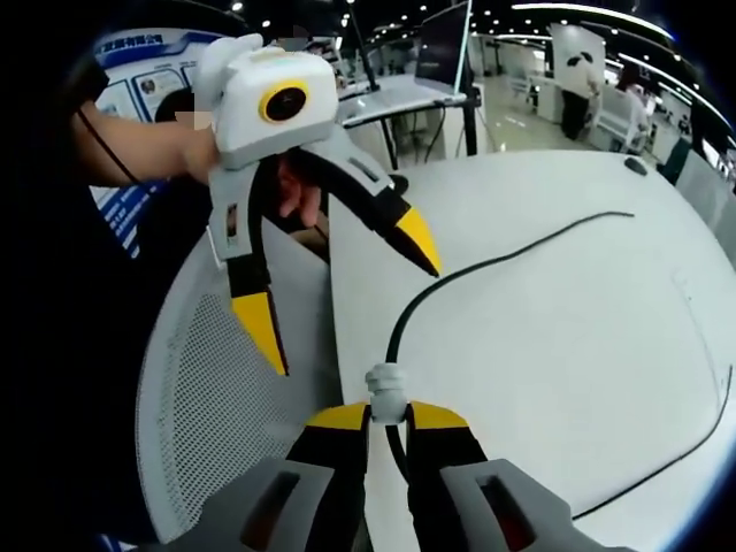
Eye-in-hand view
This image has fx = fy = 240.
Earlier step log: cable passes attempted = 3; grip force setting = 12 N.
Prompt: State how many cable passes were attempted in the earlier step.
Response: The log records 3 cable passes attempted.

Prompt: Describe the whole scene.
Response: Two grippers with yellow tips are at work beside a white table, and the nearer one is holding a small white fitting with a black cable through it. A person's hand is on the other gripper, whose jaws are open. Behind them is a brightly lit office or workshop with desks, a monitor and a few people.

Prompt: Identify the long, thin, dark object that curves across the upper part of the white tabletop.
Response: It is a black cable.

Prompt: which is nearer, the spot at (388, 490) or the spot at (491, 388)
Response: the spot at (388, 490)

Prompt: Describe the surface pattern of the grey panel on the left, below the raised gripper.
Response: Rows of small perforated holes

Prompt: Camera distance of the gland @ (385, 384), in millimeters? A rough figure will do. Write numbers in words.
Response: one hundred fifteen millimetres

